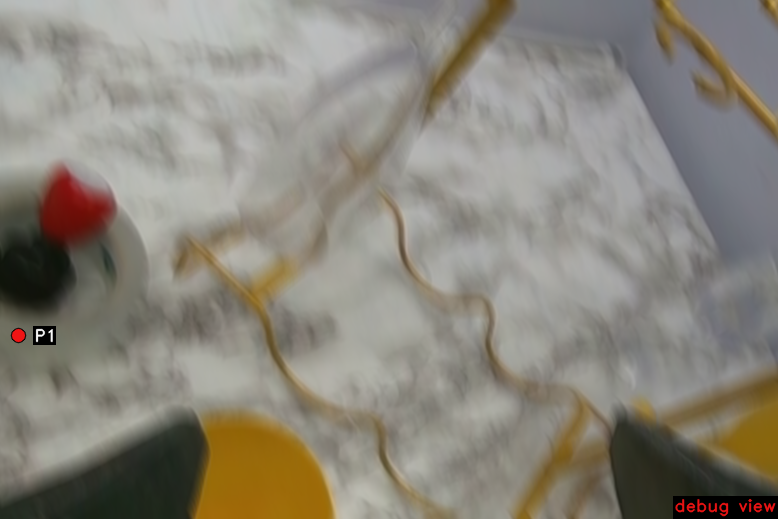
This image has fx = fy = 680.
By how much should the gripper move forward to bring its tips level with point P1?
15.0cm.

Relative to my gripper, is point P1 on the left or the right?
Left.

